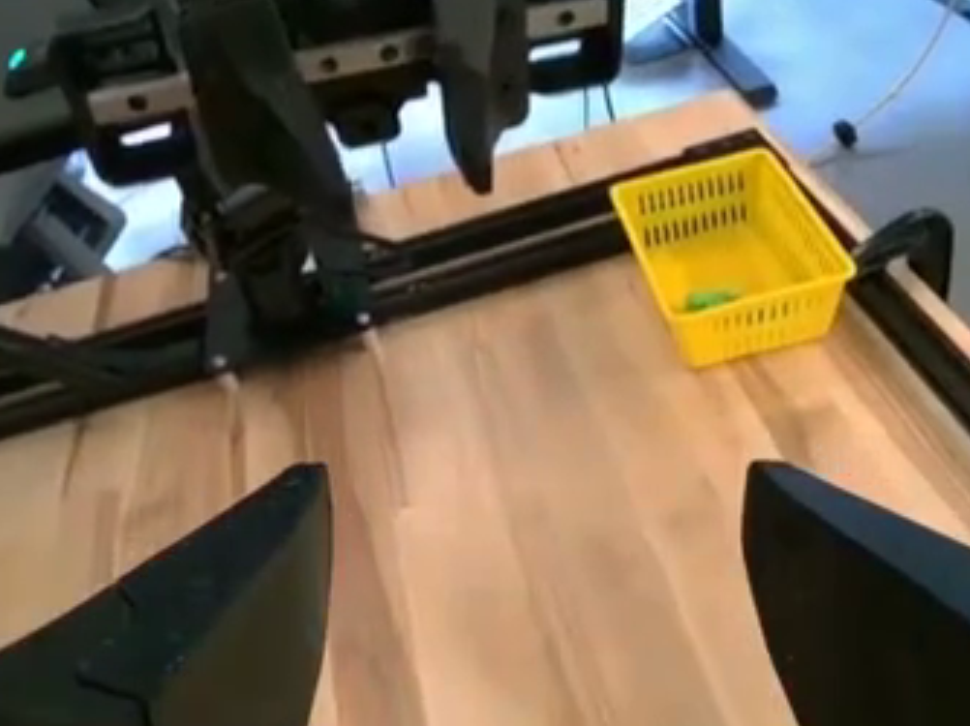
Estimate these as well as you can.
**Tell me how wide the yellow basket is.**
I'd estimate 13.3cm.

